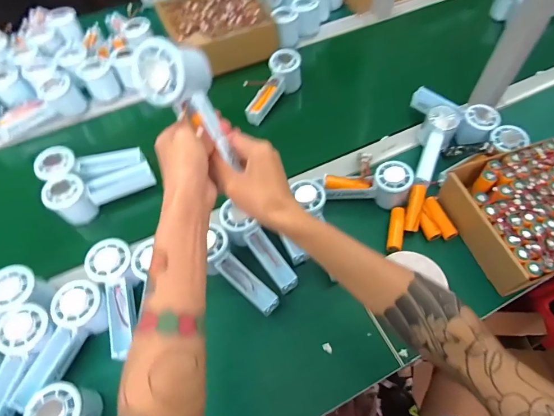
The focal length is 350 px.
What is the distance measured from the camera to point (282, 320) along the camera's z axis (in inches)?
20.25

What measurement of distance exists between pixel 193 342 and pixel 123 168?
1.379 ft

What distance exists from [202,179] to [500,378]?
322 millimetres

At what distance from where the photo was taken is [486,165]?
0.502 m

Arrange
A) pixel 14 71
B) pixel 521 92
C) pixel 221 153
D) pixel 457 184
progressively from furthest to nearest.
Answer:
pixel 521 92 → pixel 14 71 → pixel 457 184 → pixel 221 153

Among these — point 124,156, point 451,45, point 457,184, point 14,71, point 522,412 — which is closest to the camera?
point 522,412

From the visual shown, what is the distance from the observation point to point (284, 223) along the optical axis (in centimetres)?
35.2

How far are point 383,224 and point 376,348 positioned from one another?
18.5cm

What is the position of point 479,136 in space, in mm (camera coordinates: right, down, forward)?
(342, -120, 568)

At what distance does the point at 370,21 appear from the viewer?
2.817ft

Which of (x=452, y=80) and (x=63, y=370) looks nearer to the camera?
(x=63, y=370)

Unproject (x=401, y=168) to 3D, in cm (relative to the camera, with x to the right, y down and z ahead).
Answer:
(19.1, -5.9, 52.1)

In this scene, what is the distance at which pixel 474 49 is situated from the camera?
0.889 m

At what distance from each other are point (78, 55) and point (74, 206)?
344mm

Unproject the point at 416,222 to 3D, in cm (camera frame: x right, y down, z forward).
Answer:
(21.6, 2.3, 51.8)

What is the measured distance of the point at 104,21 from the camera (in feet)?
2.765

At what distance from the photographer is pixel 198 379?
30.8 cm

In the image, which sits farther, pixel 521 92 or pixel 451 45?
pixel 521 92

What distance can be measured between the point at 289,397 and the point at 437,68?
98.0cm

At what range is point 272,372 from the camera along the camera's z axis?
1.634ft

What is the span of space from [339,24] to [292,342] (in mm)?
728

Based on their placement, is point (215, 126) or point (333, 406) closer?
point (215, 126)

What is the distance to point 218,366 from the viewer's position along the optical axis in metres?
0.489
